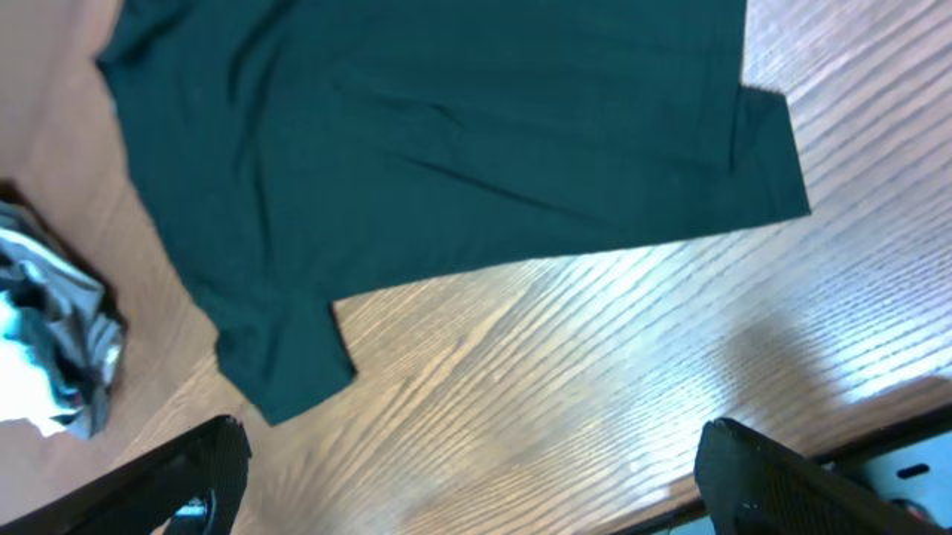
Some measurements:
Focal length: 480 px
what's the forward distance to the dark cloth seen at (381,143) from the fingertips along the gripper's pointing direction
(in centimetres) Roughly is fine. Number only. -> 33
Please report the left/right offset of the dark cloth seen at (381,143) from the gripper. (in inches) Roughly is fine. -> 3 left
